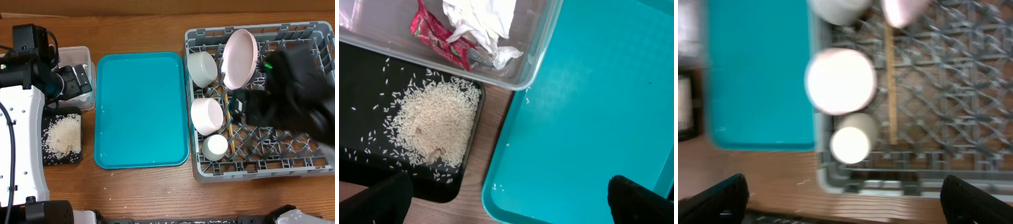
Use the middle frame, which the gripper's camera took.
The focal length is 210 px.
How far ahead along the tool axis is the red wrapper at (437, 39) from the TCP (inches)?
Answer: Approx. 7.1 inches
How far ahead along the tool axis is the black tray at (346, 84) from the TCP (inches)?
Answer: Approx. 8.4 inches
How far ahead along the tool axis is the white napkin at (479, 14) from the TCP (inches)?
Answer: Approx. 8.3 inches
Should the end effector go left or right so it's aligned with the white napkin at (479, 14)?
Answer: Left
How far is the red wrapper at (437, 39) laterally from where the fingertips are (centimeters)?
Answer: 8.7 centimeters to the left
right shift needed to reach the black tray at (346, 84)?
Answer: Nope
